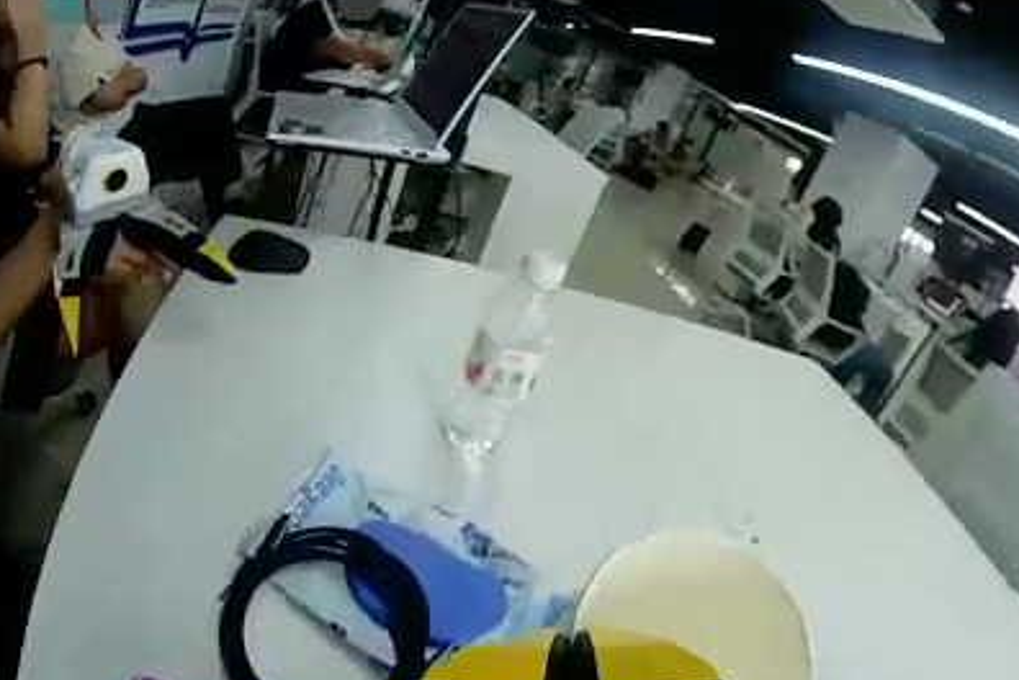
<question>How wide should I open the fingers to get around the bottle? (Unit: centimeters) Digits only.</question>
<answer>5.3</answer>
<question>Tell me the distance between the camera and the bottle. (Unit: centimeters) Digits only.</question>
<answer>40.5</answer>
